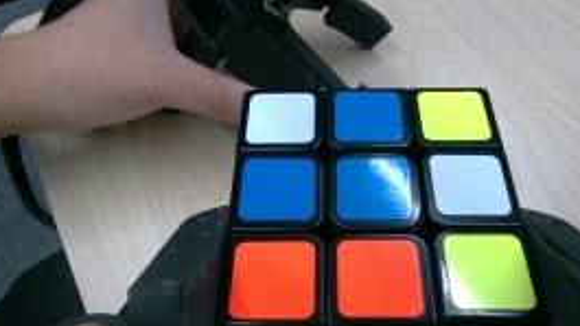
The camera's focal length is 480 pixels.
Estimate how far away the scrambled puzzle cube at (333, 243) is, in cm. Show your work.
Actual size ~ 5.4 cm
Endpoints: (228, 243), (526, 243)
Size in pixels = 526 - 228 = 298 px
Depth = focal length * actual size / size in pixels = 480 * 5.4 / 298 = 8.7 cm
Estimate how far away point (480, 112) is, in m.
0.104
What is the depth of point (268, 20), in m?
0.221
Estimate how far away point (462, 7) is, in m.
0.340
